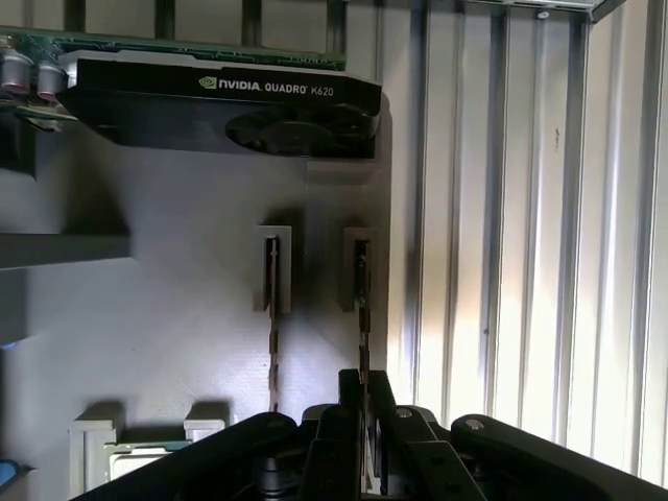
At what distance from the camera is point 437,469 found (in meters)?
0.086

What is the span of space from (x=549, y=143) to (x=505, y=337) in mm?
97

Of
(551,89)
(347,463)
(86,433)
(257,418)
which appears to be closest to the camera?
(347,463)

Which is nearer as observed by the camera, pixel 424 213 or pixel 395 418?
pixel 395 418

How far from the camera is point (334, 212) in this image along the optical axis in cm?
18.6

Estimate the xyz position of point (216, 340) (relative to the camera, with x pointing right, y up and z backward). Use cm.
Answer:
(-5.3, -3.9, -18.5)

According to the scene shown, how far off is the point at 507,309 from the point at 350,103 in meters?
0.136

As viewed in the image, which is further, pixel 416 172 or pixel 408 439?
pixel 416 172

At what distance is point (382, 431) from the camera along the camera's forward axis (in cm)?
11.9

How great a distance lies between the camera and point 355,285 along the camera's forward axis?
18.8 centimetres

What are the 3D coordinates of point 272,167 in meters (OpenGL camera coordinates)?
(-0.027, 0.039, -0.183)

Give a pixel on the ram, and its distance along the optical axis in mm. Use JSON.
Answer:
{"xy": [361, 302], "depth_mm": 189}

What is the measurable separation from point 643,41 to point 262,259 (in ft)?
0.693

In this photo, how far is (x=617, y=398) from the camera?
0.209m

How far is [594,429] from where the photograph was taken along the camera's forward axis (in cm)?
20.9

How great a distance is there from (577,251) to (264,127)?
0.164 m

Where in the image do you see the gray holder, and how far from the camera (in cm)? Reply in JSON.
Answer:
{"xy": [259, 282], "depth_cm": 16.6}

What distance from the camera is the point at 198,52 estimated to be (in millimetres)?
109

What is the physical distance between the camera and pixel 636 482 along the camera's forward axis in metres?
0.082
